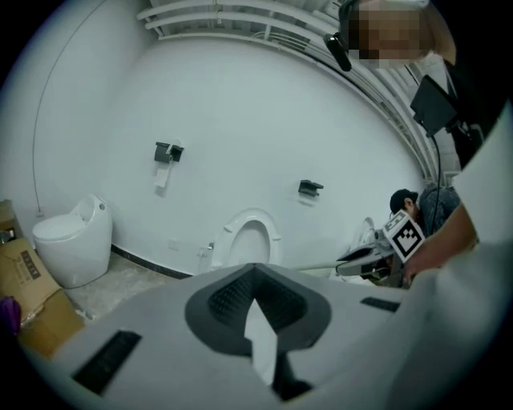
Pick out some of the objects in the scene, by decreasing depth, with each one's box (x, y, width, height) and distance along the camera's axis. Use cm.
1. black toilet paper holder: [298, 180, 26, 17], 93.3 cm
2. white toilet: [349, 217, 26, 34], 76.3 cm
3. white toilet paper: [155, 163, 17, 25], 73.6 cm
4. black toilet paper holder: [154, 142, 30, 21], 68.0 cm
5. white toilet: [210, 208, 72, 63], 64.2 cm

